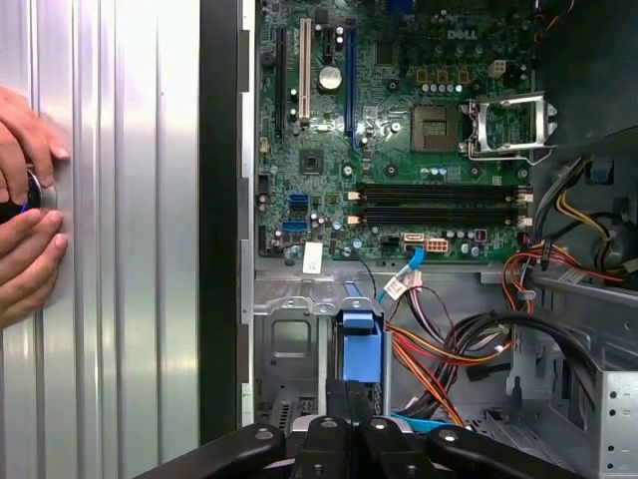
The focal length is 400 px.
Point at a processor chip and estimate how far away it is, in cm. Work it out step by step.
Location: (433, 122)
Edges: (412, 128), (456, 128)
Span in the image = 456 - 412 = 44 px
True span ≈ 3.9 cm
Depth = focal length · true span / span in the image = 400 · 3.9 / 44 = 35.5 cm
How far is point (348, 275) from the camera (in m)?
0.37
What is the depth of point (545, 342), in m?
0.32
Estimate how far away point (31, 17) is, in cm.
36.7
